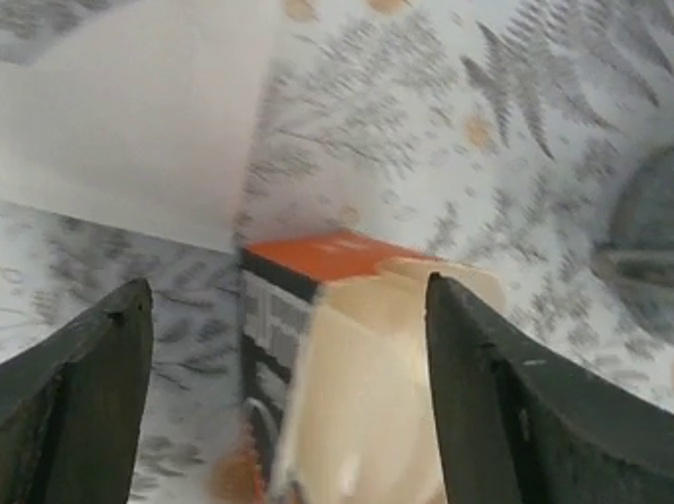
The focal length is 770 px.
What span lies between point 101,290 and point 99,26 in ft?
0.36

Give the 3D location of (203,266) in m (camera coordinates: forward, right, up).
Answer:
(0.340, -0.059, -0.006)

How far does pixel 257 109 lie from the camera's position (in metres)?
0.34

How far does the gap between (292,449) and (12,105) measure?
0.18 m

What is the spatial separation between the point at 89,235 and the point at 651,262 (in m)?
0.26

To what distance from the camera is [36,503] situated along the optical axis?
8.3cm

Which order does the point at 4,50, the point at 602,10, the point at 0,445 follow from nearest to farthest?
the point at 0,445
the point at 4,50
the point at 602,10

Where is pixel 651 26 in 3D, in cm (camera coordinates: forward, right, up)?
(41.0, 16.7, 12.0)

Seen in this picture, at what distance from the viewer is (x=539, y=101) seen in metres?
0.39

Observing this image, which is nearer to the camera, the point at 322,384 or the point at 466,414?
the point at 466,414

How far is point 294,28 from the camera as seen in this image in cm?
34.2

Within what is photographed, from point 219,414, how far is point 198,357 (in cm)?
2.8

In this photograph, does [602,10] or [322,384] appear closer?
[322,384]

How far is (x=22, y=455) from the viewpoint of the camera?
0.08 metres

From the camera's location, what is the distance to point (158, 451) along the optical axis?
13.45 inches

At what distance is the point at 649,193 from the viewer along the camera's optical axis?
0.41 m

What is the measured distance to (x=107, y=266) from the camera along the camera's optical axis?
1.067 ft

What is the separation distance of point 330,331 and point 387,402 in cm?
3.8

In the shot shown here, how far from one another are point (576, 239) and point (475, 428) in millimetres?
315

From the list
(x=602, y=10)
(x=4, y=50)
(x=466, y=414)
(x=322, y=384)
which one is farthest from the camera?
(x=602, y=10)

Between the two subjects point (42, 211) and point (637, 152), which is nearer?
point (42, 211)

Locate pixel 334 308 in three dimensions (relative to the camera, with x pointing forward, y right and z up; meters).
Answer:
(0.229, -0.001, -0.016)

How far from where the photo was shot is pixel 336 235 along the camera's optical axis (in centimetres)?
34.9
